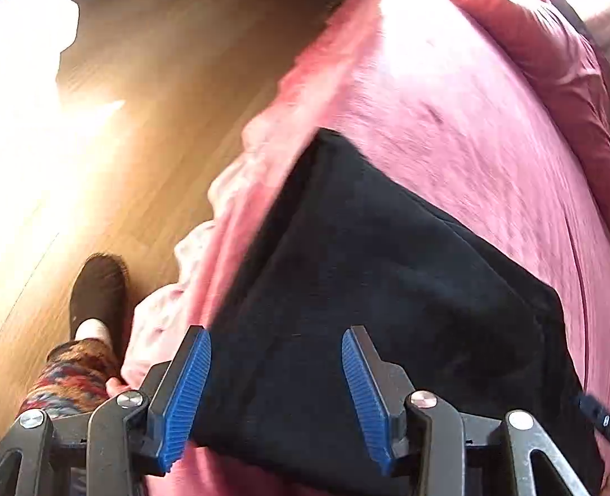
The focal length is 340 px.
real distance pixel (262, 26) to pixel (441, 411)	118.4 centimeters.
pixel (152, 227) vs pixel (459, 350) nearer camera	Pixel (459, 350).
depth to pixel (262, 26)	95.4 centimeters.
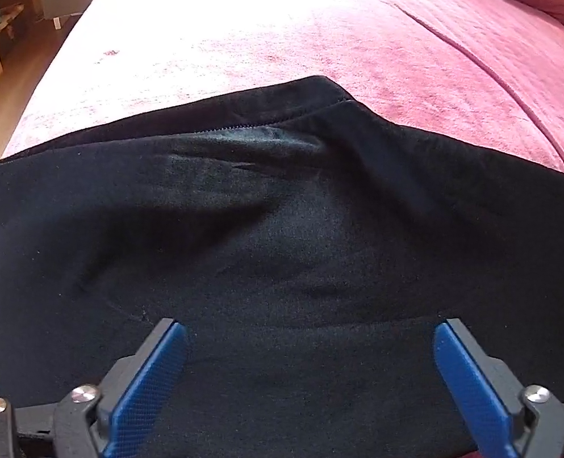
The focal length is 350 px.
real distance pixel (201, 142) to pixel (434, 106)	21.7 centimeters.
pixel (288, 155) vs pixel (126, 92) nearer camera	Pixel (288, 155).
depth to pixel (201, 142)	22.1 centimeters.
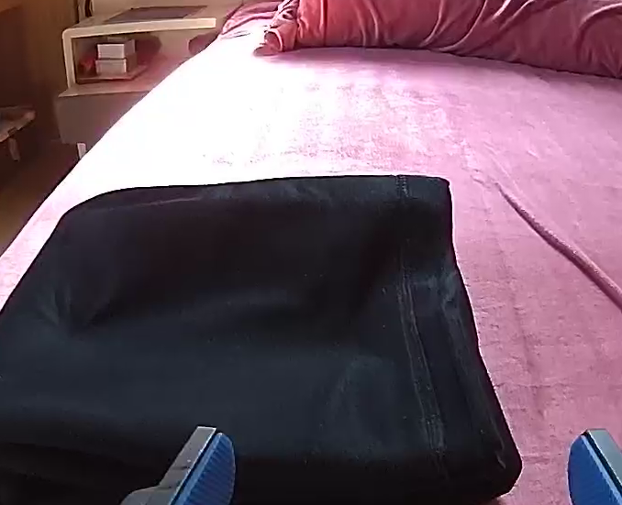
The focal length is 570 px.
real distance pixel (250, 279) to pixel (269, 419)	10.1 centimeters.
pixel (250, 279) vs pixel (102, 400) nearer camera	Pixel (102, 400).
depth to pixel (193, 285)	31.4 centimeters.
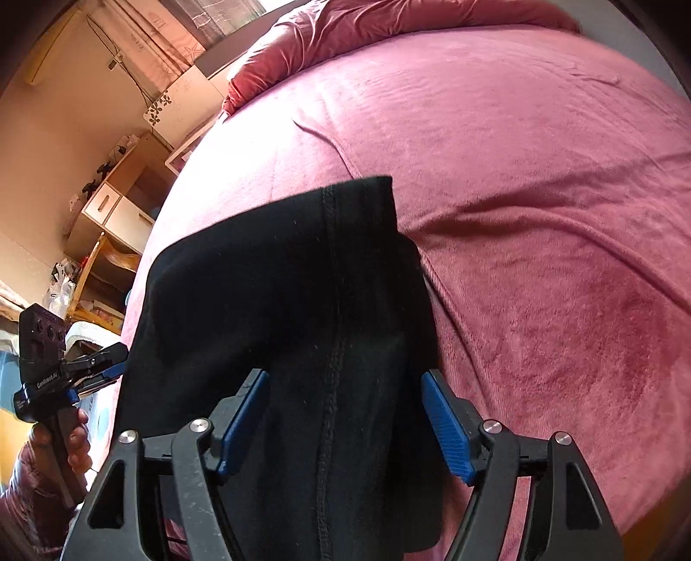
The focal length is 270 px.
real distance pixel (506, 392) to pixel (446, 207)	13.2 centimeters.
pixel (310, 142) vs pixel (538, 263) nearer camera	Pixel (538, 263).
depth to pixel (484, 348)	13.3 centimeters.
